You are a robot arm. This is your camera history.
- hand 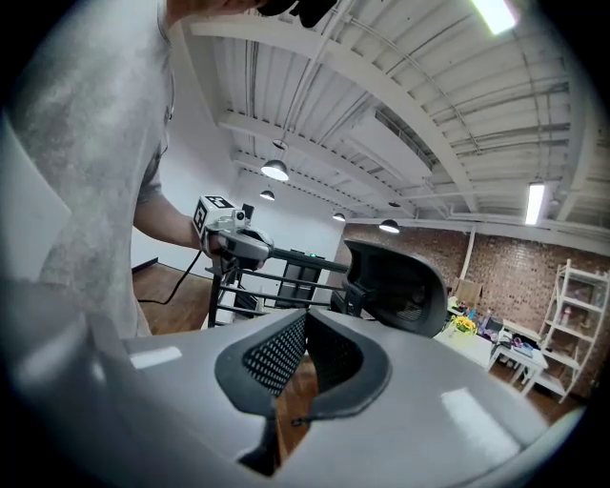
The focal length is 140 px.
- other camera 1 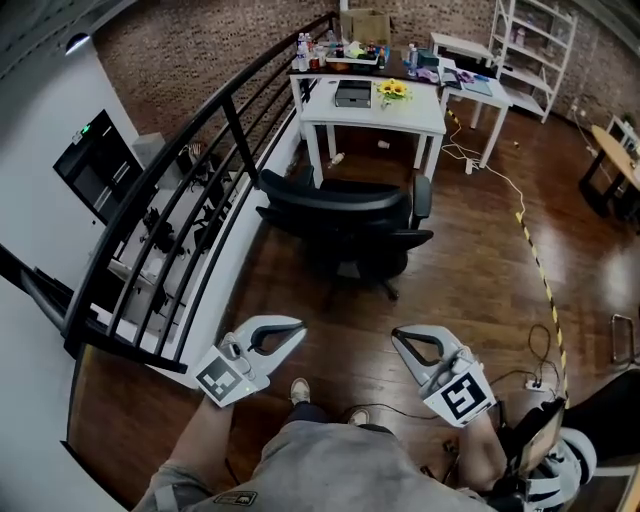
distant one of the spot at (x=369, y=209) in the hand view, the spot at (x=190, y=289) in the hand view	spot at (x=369, y=209) in the hand view
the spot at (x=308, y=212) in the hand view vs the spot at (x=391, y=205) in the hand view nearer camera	spot at (x=391, y=205) in the hand view
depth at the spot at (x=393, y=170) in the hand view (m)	2.26
